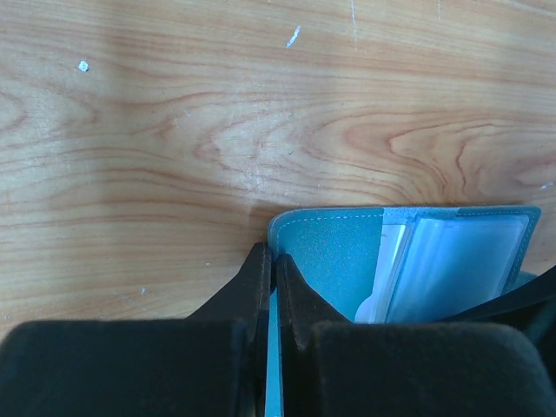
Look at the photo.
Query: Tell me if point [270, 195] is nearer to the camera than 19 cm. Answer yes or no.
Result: yes
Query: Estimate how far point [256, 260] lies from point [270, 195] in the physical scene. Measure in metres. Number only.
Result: 0.028
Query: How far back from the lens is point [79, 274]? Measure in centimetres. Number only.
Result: 12.8
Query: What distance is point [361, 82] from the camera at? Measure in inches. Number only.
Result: 5.4
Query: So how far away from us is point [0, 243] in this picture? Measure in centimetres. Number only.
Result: 11.6
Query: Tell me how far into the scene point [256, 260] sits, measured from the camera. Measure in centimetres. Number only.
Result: 12.7
